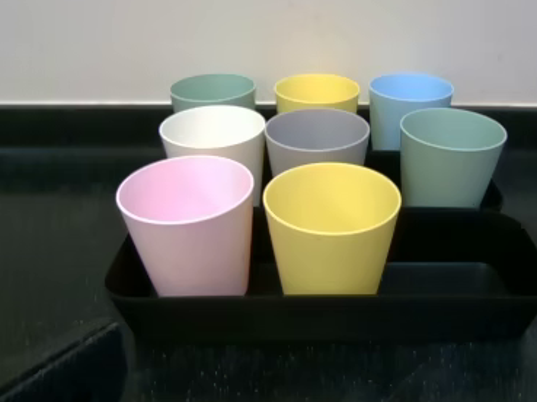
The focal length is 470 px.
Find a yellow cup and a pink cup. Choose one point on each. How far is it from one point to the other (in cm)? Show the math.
Yellow cup: at (332, 203), depth ≈ 29.7 cm
Pink cup: at (184, 195), depth ≈ 29.1 cm
Difference in the image plane ≈ 9.2 cm
Depth difference = 29.7 - 29.1 = 0.6 cm
Straight-line distance = sqrt(difference in the image plane^2 + depth difference^2) = sqrt(9.2^2 + 0.6^2) = 9.2 cm
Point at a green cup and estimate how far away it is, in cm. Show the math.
Pixel: (448, 155)
Edges: (400, 158), (498, 158)
Size in the image = 498 - 400 = 98 px
Physical size ≈ 6.7 cm
Depth = focal length * physical size / size in the image = 470 * 6.7 / 98 = 32.1 cm
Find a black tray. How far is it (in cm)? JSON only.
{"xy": [469, 278], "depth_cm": 33.9}
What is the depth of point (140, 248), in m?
0.255
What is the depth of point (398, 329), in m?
0.279
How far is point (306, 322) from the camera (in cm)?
27.3
